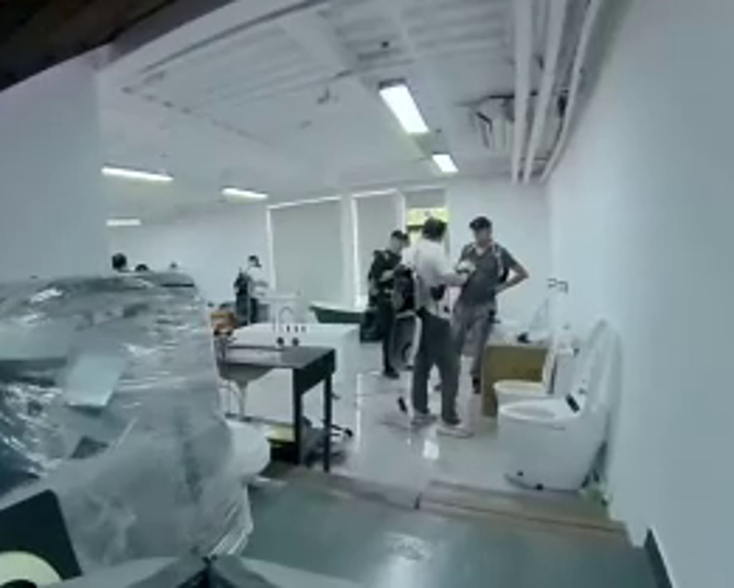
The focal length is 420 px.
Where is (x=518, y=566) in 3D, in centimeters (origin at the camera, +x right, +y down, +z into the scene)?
(62.6, 96.6, 145.5)

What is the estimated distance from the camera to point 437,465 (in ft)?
8.663

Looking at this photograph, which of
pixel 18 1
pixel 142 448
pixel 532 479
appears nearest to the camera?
pixel 142 448

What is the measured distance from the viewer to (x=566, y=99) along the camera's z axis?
3.379 meters

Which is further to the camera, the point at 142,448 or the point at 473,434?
the point at 473,434

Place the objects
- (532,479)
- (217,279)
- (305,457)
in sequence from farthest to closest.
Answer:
(217,279) → (532,479) → (305,457)

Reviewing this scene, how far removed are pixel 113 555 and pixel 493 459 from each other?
9.667 ft

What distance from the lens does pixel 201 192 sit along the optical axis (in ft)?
13.598

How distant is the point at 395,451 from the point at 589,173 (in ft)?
8.041

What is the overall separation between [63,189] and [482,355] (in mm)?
3367

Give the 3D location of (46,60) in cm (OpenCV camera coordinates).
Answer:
(-132.8, -113.5, 145.2)

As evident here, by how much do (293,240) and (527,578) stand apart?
394.9 centimetres

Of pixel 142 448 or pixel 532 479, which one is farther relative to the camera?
pixel 532 479

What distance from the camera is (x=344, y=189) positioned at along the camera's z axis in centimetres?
451.8

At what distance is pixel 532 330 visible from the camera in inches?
165.23

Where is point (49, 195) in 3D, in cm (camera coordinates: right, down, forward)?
(-149.0, -54.3, 167.1)

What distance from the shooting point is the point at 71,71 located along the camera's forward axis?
5.942ft

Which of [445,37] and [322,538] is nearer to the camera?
[322,538]

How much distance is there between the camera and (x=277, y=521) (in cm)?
159.9

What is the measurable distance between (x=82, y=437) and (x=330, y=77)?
3038 mm

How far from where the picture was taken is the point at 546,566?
1.464 metres

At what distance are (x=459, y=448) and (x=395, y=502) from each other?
3.910 feet

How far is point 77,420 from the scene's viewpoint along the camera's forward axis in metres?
0.546
